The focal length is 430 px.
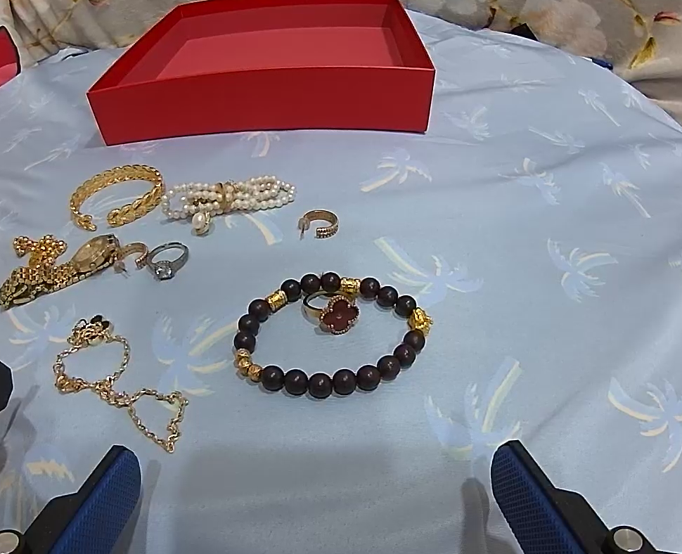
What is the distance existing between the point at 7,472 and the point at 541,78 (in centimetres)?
49.9

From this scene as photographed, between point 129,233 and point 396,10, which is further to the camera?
point 396,10

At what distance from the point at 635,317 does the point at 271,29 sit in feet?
1.477

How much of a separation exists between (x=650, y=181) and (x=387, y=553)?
1.118 ft

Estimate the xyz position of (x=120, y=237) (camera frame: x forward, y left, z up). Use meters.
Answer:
(0.204, 0.113, 0.023)

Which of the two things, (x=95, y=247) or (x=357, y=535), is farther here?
(x=95, y=247)

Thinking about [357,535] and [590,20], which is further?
[590,20]

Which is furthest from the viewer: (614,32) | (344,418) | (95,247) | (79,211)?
(614,32)

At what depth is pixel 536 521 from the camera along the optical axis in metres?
0.079

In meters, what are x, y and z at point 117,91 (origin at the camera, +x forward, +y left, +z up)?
(0.254, 0.151, 0.134)

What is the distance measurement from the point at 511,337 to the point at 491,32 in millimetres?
472

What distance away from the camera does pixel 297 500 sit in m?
0.115

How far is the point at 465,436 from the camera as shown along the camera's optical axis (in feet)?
0.432

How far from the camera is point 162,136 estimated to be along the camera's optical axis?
0.284 meters

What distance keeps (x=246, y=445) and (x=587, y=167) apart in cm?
29.3

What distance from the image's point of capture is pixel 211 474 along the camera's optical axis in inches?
4.68

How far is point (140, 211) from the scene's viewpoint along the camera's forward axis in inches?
8.51

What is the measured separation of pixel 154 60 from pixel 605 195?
39.7cm

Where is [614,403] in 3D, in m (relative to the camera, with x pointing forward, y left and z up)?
(0.139, -0.107, -0.045)

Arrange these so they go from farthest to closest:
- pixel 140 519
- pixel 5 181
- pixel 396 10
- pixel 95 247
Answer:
pixel 396 10 > pixel 5 181 > pixel 95 247 > pixel 140 519

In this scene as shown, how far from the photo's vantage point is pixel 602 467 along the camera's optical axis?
0.397 ft

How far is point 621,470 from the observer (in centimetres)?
12.0

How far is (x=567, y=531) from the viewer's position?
0.066 m
